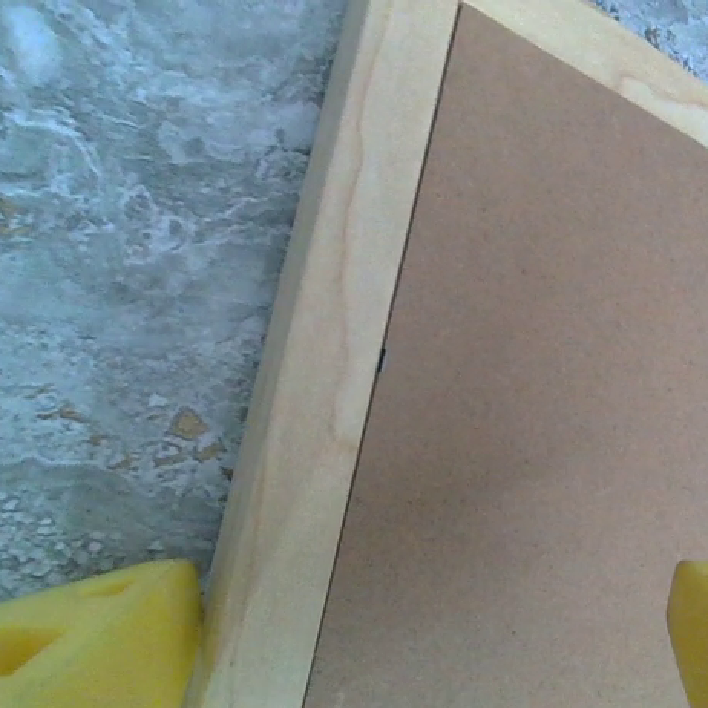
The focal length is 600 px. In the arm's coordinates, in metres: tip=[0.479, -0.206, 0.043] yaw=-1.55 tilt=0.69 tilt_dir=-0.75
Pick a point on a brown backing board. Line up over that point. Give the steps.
Brown backing board: at (649, 363)
Where the gripper would land: (394, 570)
Error right in the image ~ 0.063 m
Error up in the image ~ 0.038 m
Image right, in the arm's axes = (cos(yaw), sin(yaw)) = (cos(-1.55), sin(-1.55)) = (0.021, -1.000)
Image up, in the arm's axes = (-sin(yaw), cos(yaw)) = (1.000, 0.021)
Move = error right * image right + error up * image up = 0.063 * (0.021, -1.000) + 0.038 * (1.000, 0.021) = (0.039, -0.062) m
Goal = tip + move = (0.479, -0.206) + (0.039, -0.062) = (0.518, -0.268) m
Distance to move = sqrt(0.039**2 + (-0.062)**2) = 0.073 m
Lined up to begin with (within 0.02 m)? 0.073 >= 0.02, so no
